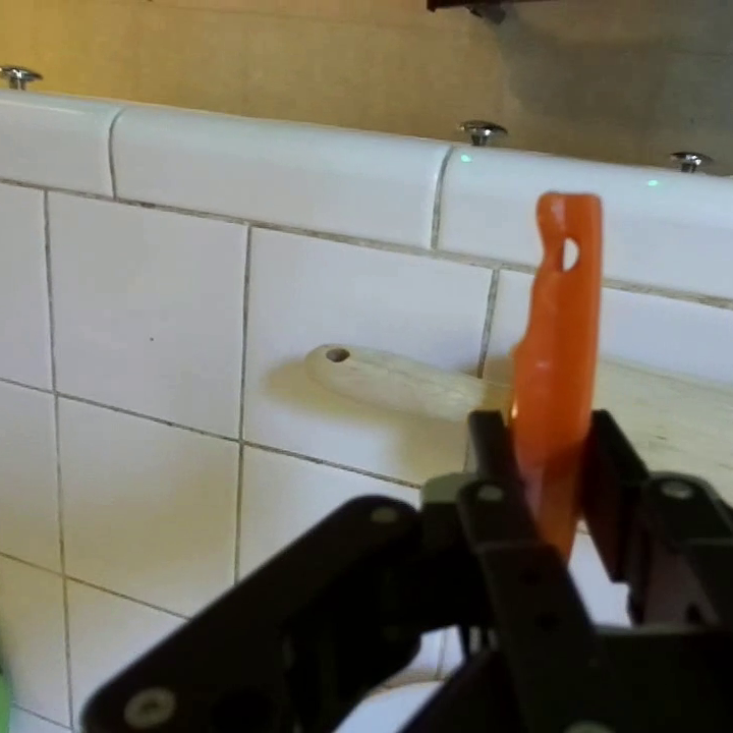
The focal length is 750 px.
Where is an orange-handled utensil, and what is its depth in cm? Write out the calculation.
Position in the image: (555, 354)
Opposite edges: (513, 372), (593, 377)
Size in the image = √((593 - 513)² + (377 - 372)²) = 80 px
True size ≈ 1.7 cm
Distance from the camera = focal length × true size / size in the image = 750 × 1.7 / 80 = 15.9 cm
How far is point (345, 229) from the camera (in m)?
0.31
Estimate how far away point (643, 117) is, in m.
1.18
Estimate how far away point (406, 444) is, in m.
0.33
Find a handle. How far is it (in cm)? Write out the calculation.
Position in the image: (375, 378)
Opposite edges: (399, 410), (412, 360)
Size in the image = √((412 - 399)² + (410 - 360)²) = 52 px
True size ≈ 2.0 cm
Distance from the camera = focal length × true size / size in the image = 750 × 2.0 / 52 = 28.8 cm
